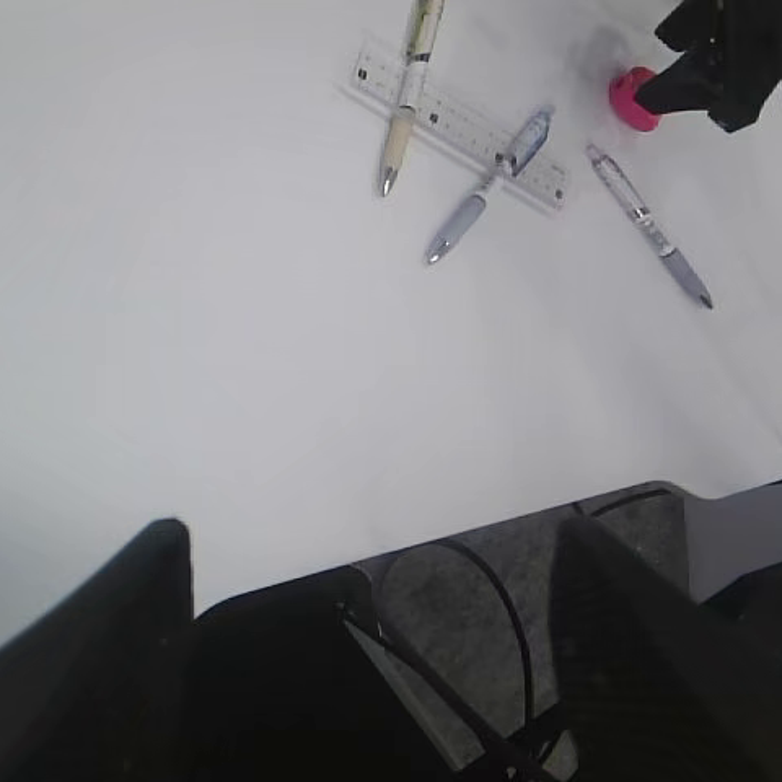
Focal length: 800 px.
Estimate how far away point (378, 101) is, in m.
0.477
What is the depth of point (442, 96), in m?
0.500
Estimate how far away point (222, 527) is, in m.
0.401
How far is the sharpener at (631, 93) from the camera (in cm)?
55.2
